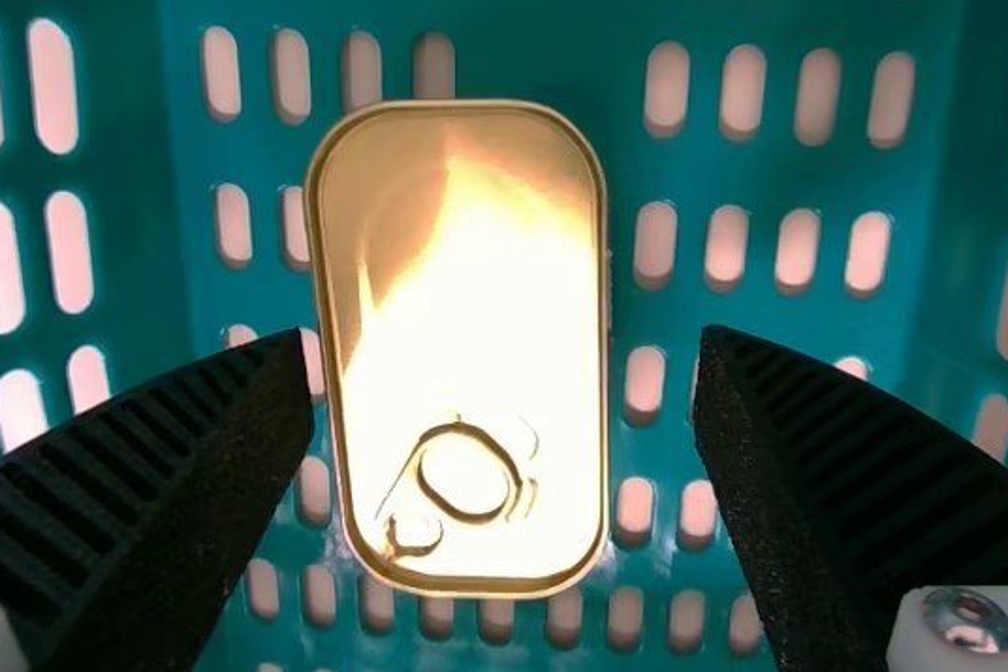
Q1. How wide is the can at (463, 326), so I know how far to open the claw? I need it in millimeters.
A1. About 58 millimeters.

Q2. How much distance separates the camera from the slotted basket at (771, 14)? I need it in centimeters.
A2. 17.2 centimeters or so.

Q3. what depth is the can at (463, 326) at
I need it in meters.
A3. Roughly 0.146 meters from the viewpoint.

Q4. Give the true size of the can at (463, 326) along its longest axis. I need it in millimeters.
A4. It's 103 millimeters long.

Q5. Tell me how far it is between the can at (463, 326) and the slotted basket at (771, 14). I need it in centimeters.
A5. Best guess: 10.5 centimeters.

